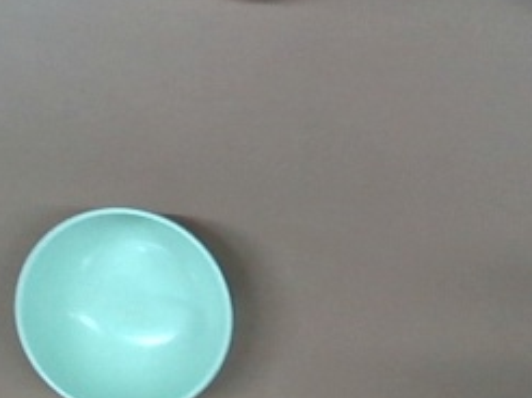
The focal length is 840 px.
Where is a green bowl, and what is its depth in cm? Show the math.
Location: (122, 299)
Opposite edges: (16, 312), (232, 312)
Size in pixels = 232 - 16 = 216 px
True size ≈ 13.8 cm
Depth = focal length * true size / size in pixels = 840 * 13.8 / 216 = 53.7 cm
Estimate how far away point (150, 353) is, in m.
0.566
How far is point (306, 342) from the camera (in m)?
0.567
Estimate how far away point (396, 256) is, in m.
0.553
